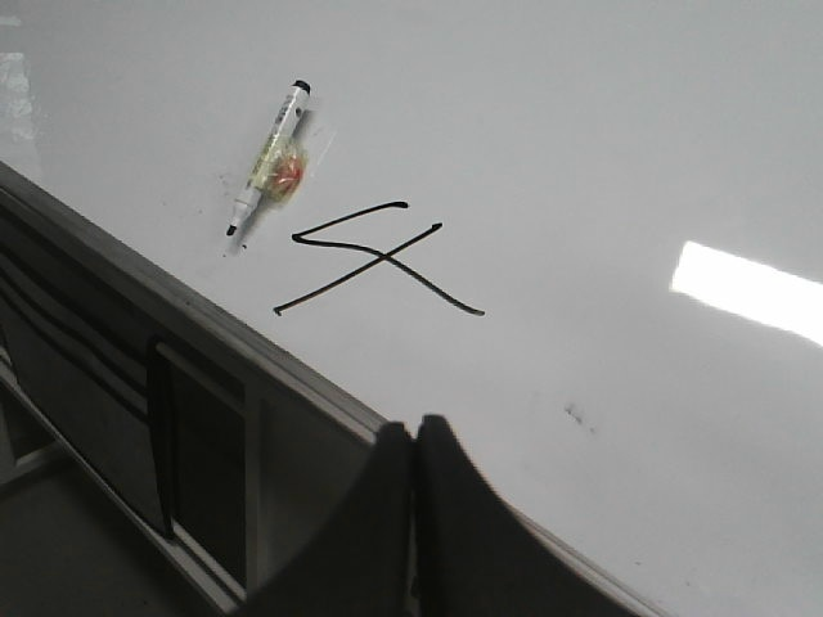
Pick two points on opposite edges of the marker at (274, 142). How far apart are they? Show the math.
Actual size ≈ 13.0 cm
Edges: (229, 235), (305, 82)
Size in the image = √((305 - 229)² + (235 - 82)²) = 171 px
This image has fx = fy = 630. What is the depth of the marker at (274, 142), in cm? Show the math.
Distance from the camera = focal length · actual size / size in the image = 630 · 13.0 / 171 = 47.9 cm
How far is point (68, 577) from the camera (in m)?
1.157
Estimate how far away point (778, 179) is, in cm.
34.1
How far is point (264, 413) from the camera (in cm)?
51.6
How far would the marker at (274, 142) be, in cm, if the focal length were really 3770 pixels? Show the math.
Distance from the camera = focal length · actual size / size in the image = 3770 · 13.0 / 171 = 286.6 cm
